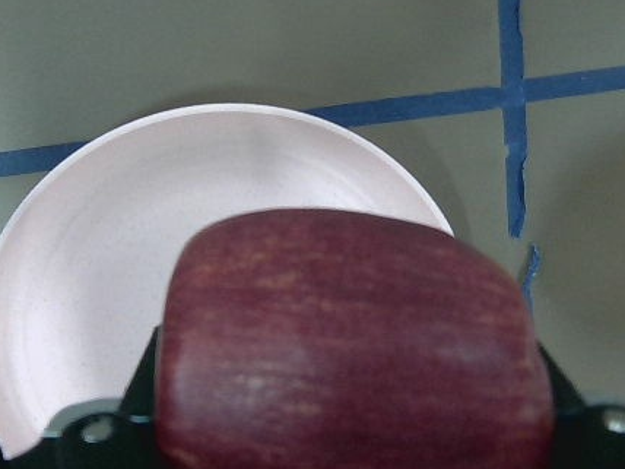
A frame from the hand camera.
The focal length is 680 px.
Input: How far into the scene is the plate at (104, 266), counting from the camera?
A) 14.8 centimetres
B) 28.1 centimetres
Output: B)
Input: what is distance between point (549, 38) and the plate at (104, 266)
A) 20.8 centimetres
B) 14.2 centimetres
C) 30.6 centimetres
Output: A)
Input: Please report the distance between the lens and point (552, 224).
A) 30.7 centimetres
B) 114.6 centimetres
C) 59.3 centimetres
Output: A)
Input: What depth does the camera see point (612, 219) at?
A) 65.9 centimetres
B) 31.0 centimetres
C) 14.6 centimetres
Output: B)
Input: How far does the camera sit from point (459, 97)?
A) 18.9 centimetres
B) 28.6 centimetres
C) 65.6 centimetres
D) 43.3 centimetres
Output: B)
